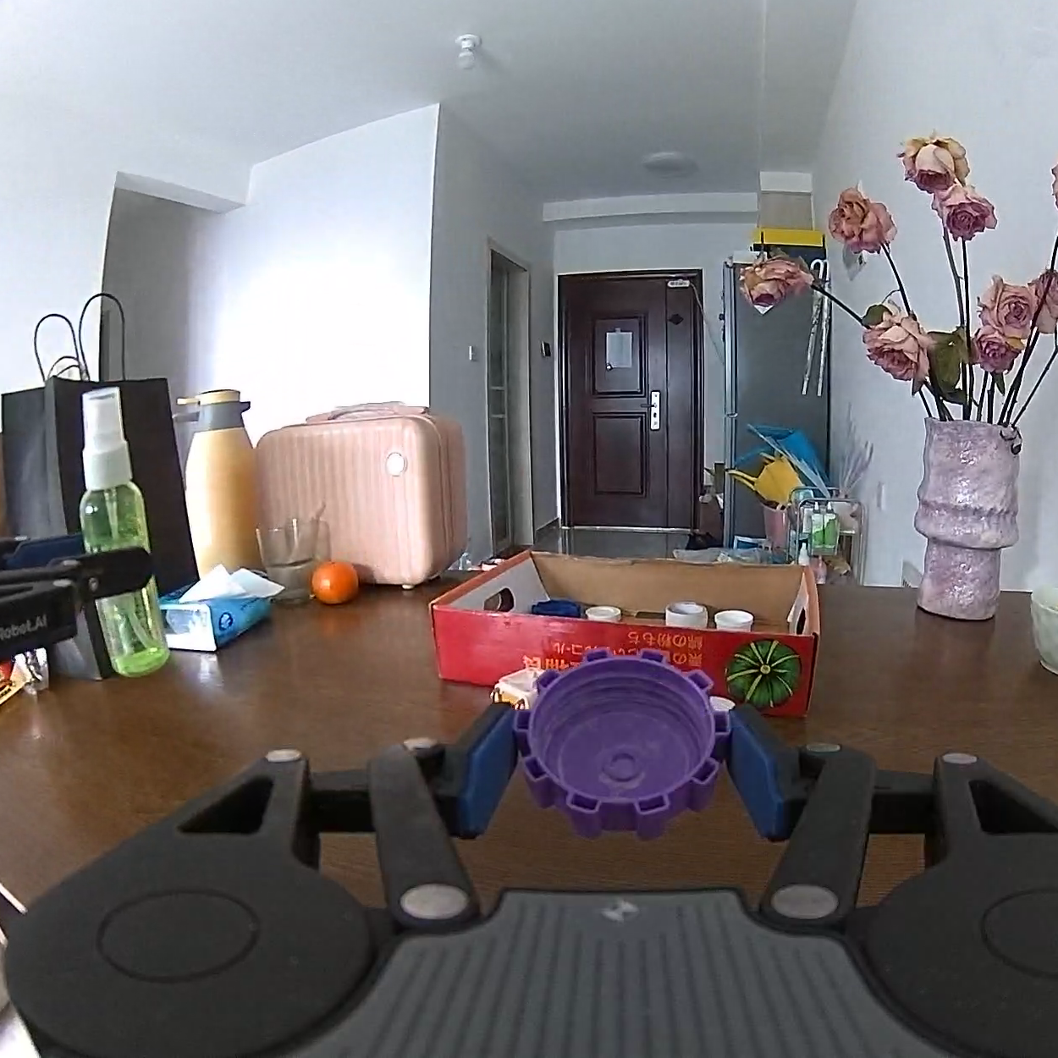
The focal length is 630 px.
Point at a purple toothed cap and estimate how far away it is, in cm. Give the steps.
Position in the image: (620, 745)
Opposite edges: (522, 743), (723, 743)
Span in the image = 723 - 522 = 201 px
Real span ~ 4.2 cm
Depth = focal length * real span / span in the image = 630 * 4.2 / 201 = 13.2 cm
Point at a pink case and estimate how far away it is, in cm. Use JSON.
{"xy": [363, 495], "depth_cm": 79.7}
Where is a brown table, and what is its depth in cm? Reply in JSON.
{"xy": [281, 719], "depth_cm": 45.9}
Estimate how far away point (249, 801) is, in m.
0.075
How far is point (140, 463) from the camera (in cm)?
59.4
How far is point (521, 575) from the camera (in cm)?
70.2
